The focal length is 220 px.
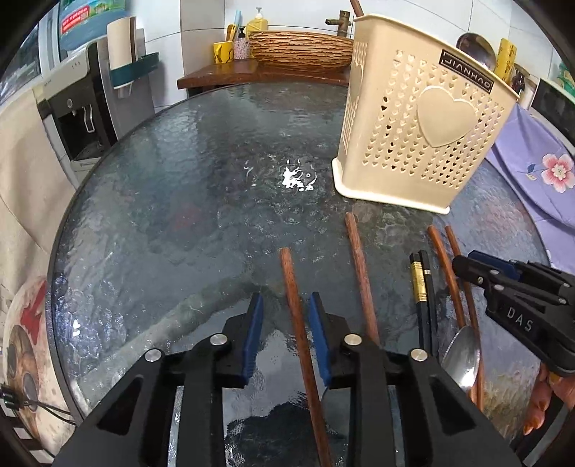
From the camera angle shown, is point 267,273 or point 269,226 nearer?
point 267,273

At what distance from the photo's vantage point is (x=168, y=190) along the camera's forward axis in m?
0.189

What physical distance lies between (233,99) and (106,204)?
301mm

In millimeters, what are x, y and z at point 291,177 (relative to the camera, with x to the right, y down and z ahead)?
(4, -61, 206)

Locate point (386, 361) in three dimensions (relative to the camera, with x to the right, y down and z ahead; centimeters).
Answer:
(3.6, 4.3, 6.6)

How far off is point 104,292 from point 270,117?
0.305 metres

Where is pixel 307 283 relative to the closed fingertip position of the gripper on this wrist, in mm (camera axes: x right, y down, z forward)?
(14, -7, 13)

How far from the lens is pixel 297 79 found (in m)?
0.515

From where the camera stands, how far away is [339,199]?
0.634 ft

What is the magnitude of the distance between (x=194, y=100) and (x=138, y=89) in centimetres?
45.6

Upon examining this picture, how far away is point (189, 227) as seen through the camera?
16.5 centimetres

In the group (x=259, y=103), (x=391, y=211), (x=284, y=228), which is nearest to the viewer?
(x=284, y=228)

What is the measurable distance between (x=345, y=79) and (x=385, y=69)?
591mm

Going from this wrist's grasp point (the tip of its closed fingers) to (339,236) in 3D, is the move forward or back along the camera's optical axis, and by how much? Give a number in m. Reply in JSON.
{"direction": "forward", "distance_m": 0.038}

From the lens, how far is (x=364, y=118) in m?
0.131

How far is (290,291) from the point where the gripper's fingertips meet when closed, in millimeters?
6

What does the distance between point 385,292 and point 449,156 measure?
0.128 m

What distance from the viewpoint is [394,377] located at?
61mm

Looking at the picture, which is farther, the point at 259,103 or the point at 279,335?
the point at 259,103

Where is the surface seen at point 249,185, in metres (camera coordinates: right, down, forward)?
(-0.035, -0.052, 0.197)

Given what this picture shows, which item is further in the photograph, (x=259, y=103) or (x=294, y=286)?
(x=259, y=103)

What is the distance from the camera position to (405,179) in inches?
6.67

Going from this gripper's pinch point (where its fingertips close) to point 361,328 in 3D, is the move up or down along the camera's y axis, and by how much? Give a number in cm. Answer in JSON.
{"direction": "down", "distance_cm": 2.0}

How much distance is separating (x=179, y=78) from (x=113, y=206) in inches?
27.71

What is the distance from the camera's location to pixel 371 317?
12.5 cm

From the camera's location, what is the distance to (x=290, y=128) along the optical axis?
10.74 inches

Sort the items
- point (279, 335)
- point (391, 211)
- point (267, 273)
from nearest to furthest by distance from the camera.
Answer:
1. point (279, 335)
2. point (267, 273)
3. point (391, 211)
